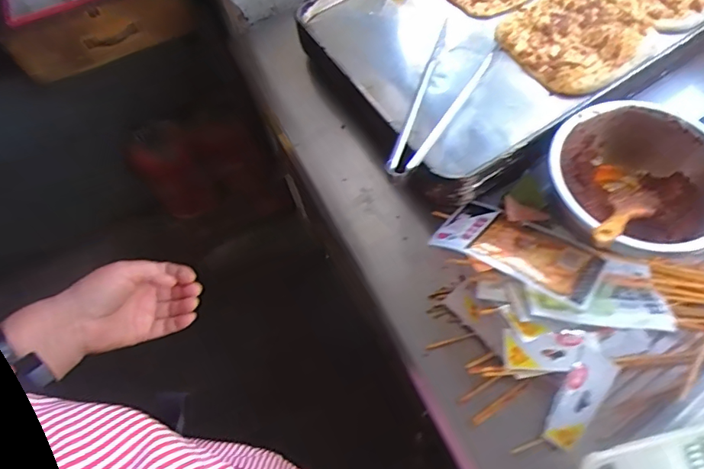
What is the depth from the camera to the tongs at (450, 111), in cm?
63.4
